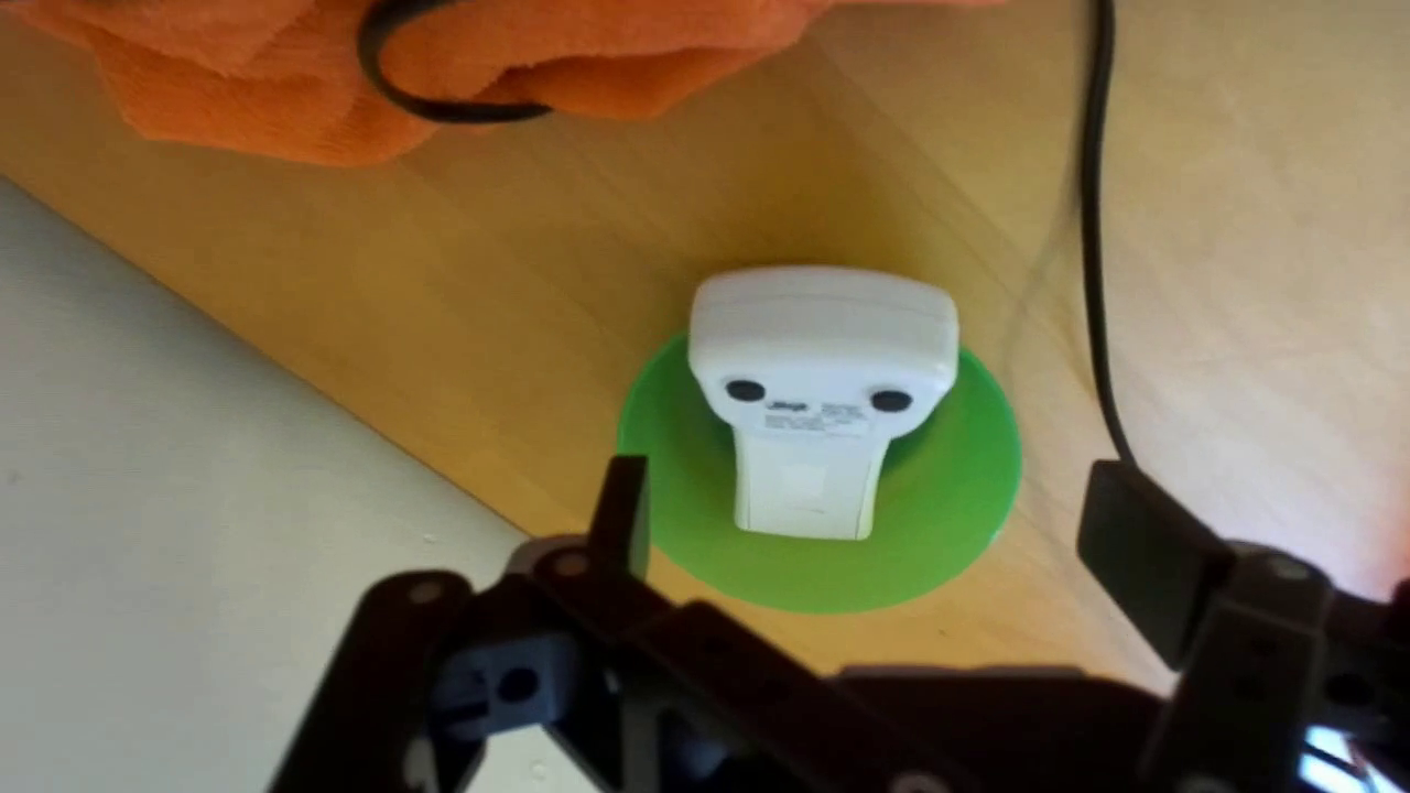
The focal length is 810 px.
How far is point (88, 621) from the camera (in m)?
0.240
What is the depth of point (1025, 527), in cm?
30.0
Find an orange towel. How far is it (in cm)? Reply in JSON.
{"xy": [232, 73], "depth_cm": 17.2}
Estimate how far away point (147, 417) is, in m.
0.275
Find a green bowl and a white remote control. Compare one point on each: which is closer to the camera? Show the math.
Green bowl: pixel (947, 488), depth ≈ 25.8 cm
White remote control: pixel (824, 343), depth ≈ 18.2 cm
Compare the depths: 18.2 < 25.8
Answer: white remote control
